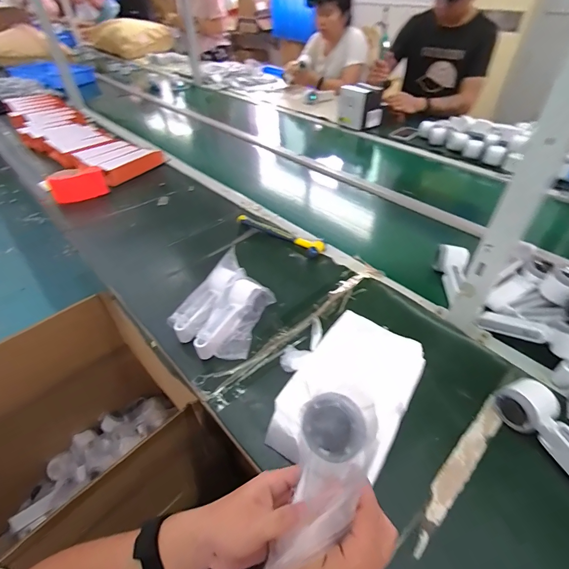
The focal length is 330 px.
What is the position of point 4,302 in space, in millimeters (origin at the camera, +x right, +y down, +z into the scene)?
(-1448, 91, 1722)

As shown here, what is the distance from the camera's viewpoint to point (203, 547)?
12.37 inches

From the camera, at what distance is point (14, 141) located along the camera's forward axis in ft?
4.207

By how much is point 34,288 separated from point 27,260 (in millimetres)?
231

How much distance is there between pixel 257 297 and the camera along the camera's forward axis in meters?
0.608

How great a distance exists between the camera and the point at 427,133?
127.3 centimetres

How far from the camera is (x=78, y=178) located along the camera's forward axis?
36.91 inches

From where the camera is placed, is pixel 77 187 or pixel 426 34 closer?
pixel 77 187

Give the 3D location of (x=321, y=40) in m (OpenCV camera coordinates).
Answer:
(0.202, -1.336, 1.825)

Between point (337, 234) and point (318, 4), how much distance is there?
1.195m

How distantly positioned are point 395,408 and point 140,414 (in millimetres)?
900

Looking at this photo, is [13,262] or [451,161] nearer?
[451,161]

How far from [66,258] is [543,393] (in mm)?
2209

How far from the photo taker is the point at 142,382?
3.494 feet

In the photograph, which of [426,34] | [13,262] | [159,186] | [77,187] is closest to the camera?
[77,187]

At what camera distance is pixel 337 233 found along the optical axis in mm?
2196

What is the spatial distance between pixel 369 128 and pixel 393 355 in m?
1.155

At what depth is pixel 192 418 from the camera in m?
0.621

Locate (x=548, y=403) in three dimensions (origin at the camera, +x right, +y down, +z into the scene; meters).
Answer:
(0.363, 0.163, 0.456)

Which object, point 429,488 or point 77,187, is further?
point 77,187

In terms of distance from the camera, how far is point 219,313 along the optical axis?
58.2cm

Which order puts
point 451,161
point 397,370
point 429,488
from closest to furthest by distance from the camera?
1. point 429,488
2. point 397,370
3. point 451,161

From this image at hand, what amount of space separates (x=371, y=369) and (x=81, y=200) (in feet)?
3.099
